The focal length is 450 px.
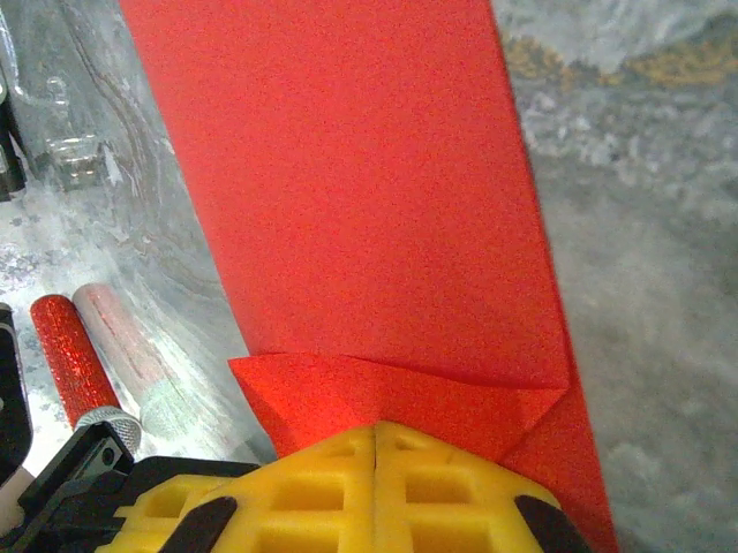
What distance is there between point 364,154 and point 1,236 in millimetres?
720

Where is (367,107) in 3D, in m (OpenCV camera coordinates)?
(-0.001, -0.026, 0.069)

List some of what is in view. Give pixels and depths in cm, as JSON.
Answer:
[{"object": "small red cylinder", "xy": [69, 357], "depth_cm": 41.3}, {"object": "paper", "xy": [370, 197], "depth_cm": 7.5}]

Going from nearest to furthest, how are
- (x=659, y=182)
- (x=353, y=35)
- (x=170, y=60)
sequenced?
(x=659, y=182) → (x=353, y=35) → (x=170, y=60)

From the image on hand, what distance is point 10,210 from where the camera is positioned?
60.1 centimetres

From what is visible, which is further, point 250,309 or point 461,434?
point 250,309

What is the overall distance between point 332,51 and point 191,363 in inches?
6.38

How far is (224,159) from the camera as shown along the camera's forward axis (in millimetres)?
110

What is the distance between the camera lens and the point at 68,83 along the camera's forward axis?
20.9 cm

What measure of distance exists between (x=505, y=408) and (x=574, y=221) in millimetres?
30

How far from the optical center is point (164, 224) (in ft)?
0.54

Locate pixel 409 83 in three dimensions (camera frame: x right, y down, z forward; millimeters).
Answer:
(5, -27, 62)

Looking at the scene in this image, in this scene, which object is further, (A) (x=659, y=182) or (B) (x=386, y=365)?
(B) (x=386, y=365)

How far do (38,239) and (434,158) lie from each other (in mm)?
670

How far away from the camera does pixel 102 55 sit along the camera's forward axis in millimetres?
160

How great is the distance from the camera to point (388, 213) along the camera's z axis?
73 mm

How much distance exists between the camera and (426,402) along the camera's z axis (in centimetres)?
8.1

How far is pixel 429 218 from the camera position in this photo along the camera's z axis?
67 mm
